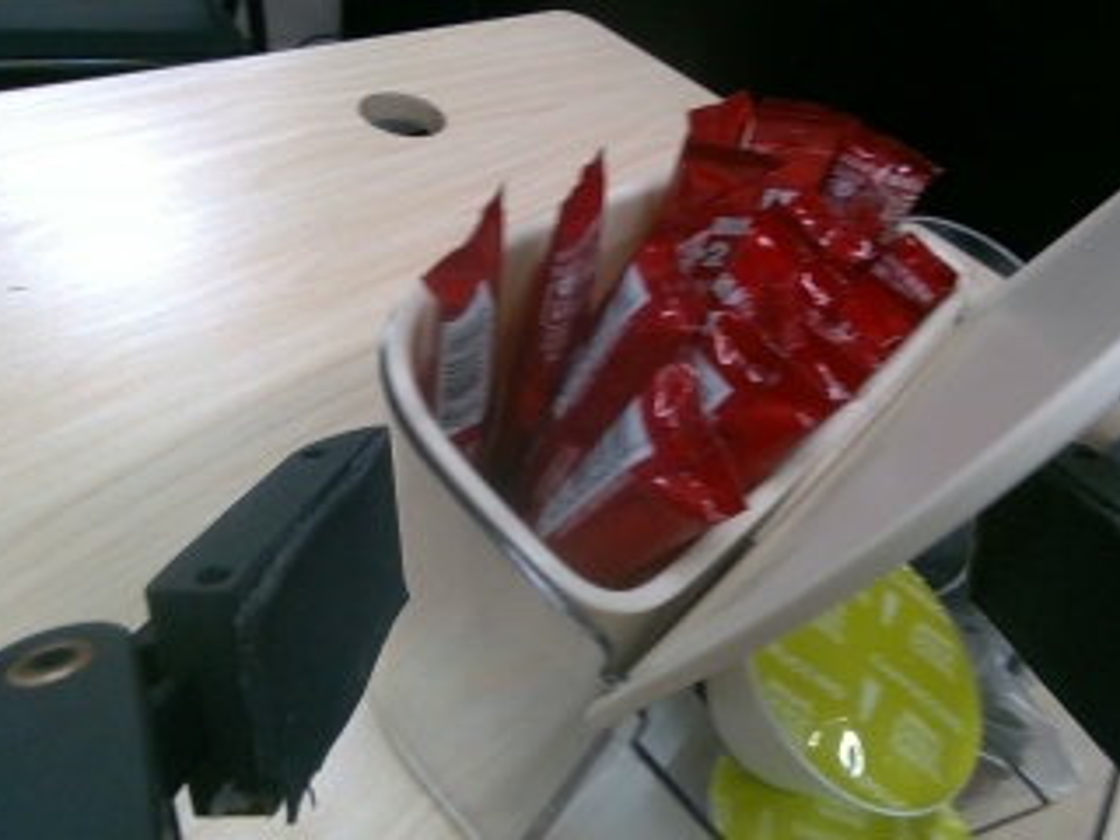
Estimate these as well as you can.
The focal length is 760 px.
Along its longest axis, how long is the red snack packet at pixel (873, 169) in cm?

2.6cm

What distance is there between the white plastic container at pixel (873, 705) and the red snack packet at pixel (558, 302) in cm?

9.3cm

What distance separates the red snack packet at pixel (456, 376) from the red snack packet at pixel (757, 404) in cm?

5.2cm

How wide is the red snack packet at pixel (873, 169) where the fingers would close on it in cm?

1.8cm

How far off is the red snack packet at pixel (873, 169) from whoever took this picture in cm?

19.9cm

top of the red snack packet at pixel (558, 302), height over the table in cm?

15.5cm

